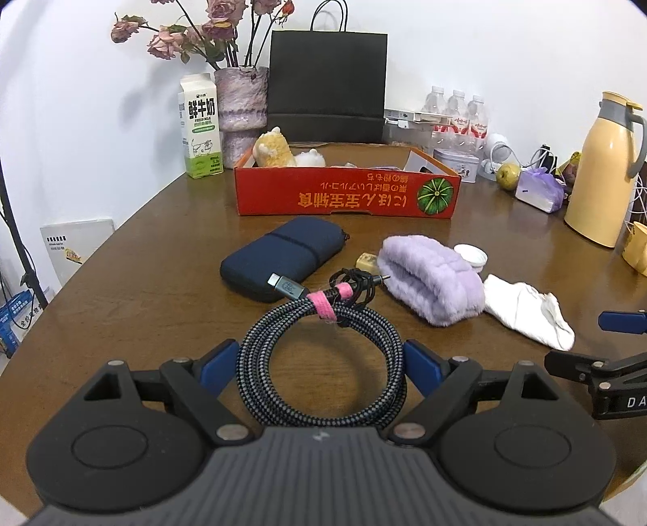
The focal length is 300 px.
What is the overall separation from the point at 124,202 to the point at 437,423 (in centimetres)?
99.4

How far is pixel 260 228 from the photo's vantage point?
384mm

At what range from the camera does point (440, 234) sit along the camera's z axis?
386mm

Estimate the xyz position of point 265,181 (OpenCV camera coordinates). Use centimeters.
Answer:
(-7.6, -11.8, 38.6)

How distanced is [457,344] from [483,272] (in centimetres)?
13.1

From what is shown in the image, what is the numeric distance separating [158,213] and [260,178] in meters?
0.193

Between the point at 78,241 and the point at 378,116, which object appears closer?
the point at 378,116

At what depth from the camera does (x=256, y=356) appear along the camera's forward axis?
13.9 cm

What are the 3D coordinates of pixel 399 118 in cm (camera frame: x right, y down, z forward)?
(17.6, -34.3, 61.2)

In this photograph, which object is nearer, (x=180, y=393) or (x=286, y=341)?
(x=180, y=393)

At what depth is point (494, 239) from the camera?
387mm

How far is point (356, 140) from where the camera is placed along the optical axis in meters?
0.619

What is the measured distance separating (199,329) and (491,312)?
25.6 centimetres

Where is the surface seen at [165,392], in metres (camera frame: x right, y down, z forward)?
(-0.051, 0.040, 0.083)

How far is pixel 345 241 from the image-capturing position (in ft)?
1.173

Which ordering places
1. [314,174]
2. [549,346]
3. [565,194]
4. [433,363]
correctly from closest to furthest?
[433,363]
[549,346]
[314,174]
[565,194]

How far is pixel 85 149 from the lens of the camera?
2.197 ft

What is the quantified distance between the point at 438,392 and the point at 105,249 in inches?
16.77

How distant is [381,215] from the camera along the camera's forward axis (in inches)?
16.81

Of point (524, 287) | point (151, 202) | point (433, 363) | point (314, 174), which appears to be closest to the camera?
point (433, 363)

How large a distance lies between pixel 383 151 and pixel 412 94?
0.241 m

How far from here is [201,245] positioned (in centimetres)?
34.4

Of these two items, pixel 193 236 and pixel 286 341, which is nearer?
pixel 286 341
